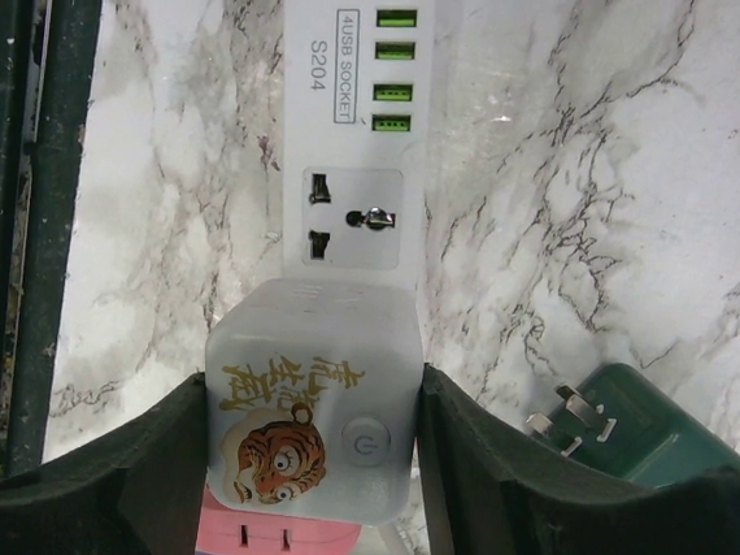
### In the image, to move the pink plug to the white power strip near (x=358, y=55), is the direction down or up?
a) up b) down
a)

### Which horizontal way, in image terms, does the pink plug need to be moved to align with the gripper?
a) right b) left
a)

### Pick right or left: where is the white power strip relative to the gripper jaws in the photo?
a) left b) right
b)

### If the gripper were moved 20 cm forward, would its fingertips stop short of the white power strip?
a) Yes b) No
b)

